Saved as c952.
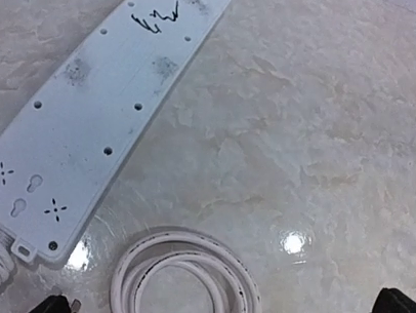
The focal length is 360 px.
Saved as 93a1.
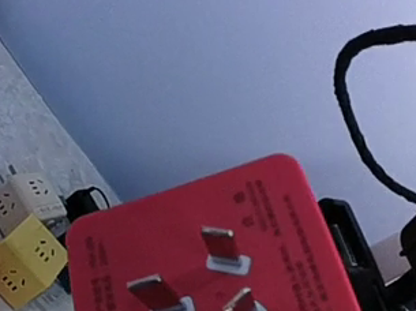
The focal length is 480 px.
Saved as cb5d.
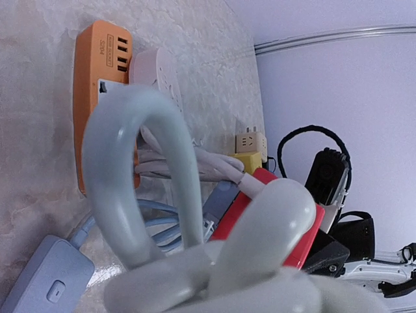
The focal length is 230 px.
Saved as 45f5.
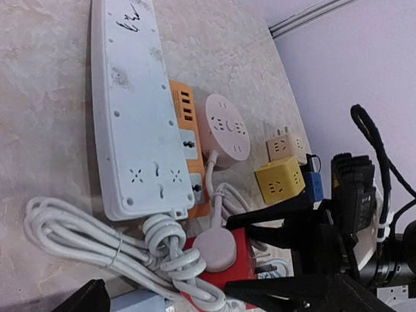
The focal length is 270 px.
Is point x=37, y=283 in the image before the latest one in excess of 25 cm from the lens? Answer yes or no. no
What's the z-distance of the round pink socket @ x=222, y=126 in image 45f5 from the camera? 34.6 cm
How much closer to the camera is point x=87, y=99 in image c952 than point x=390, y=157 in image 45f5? 36.8 cm
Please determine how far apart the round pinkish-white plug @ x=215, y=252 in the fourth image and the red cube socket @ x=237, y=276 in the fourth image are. 2.6 cm
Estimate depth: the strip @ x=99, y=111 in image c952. 24.6 cm
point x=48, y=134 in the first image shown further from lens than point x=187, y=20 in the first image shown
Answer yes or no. no
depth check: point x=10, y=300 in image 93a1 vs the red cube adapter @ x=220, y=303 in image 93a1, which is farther point x=10, y=300 in image 93a1
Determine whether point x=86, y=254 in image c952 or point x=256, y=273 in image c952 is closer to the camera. point x=86, y=254 in image c952
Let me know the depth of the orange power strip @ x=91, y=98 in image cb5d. 16.6 cm
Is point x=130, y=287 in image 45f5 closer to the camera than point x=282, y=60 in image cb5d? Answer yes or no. yes
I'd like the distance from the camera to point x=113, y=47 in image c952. 26.9 cm
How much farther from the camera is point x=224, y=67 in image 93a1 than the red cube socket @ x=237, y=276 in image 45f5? 53.7 cm
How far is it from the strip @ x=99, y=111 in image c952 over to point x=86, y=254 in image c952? 10.0 cm
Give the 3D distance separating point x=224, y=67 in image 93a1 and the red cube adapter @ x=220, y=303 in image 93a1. 65.5 cm
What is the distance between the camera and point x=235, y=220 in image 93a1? 10.7 cm
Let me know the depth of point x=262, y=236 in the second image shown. 10.3 cm
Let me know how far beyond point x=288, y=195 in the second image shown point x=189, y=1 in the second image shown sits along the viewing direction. 61.6 cm
